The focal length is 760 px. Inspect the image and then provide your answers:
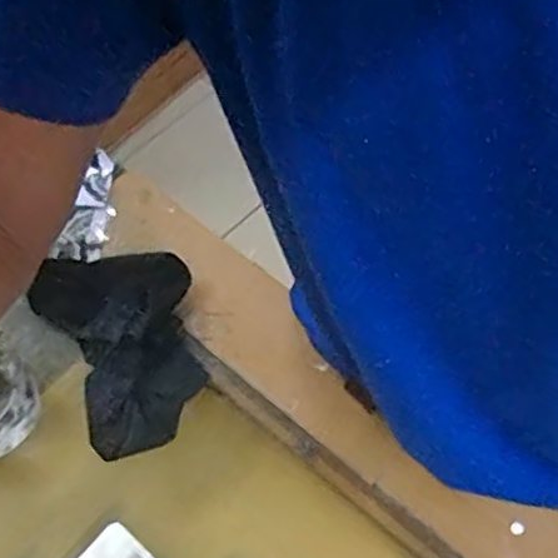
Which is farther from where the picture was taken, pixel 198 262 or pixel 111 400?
pixel 198 262

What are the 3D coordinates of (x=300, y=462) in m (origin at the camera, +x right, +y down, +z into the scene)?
(0.016, 0.130, 0.537)

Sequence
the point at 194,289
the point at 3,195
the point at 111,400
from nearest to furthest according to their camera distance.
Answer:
the point at 3,195
the point at 111,400
the point at 194,289

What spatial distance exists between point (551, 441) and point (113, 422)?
310mm

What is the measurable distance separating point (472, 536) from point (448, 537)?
0.053 ft

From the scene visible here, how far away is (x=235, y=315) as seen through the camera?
0.59 m

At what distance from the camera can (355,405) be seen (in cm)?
54.8

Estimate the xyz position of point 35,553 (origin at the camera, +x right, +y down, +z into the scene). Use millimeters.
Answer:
(-177, 201, 563)

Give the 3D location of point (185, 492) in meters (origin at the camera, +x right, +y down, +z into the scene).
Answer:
(-0.069, 0.159, 0.567)

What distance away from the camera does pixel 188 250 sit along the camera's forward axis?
622 millimetres

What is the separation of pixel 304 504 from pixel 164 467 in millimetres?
115

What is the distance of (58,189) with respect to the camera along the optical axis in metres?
0.33

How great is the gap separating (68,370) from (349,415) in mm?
230

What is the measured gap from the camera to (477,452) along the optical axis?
1.314 feet

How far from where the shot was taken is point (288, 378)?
0.56m

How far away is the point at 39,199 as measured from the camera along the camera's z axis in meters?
0.32

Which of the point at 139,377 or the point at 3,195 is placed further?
the point at 139,377

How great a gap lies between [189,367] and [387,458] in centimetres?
15.7

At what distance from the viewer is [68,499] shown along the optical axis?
0.57 metres

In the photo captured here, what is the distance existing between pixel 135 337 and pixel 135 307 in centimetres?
2.4

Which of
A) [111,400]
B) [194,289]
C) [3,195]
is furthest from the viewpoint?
[194,289]

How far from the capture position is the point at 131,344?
553 millimetres
